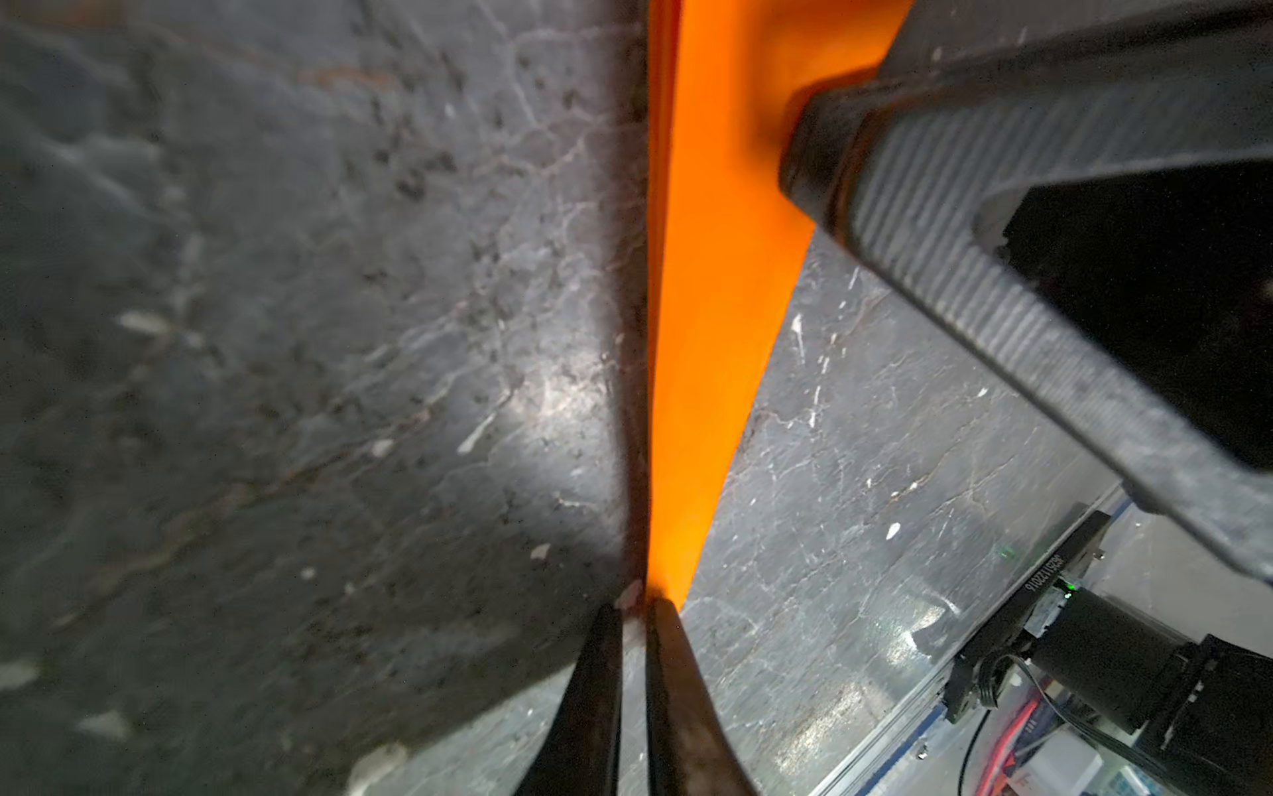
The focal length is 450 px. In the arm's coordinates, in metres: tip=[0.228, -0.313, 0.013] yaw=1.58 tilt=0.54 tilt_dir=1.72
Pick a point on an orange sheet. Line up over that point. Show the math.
Orange sheet: pixel (705, 197)
Going straight down, the gripper lands at: (621, 619)
Offset right in the image ≈ 0.013 m
Offset up in the image ≈ 0.081 m
Image right, in the arm's axes = (cos(yaw), sin(yaw)) = (cos(1.58), sin(1.58)) = (-0.009, 1.000)
Image up, in the arm's axes = (-sin(yaw), cos(yaw)) = (-1.000, -0.009)
Move = offset right * image right + offset up * image up = 0.013 * (-0.009, 1.000) + 0.081 * (-1.000, -0.009) = (-0.081, 0.012) m
Goal = tip + move = (0.228, -0.313) + (-0.081, 0.012) = (0.147, -0.301) m
Distance to move = sqrt((-0.081)^2 + 0.012^2) = 0.082 m
Already lined up (within 0.02 m)? 0.082 >= 0.02, so no
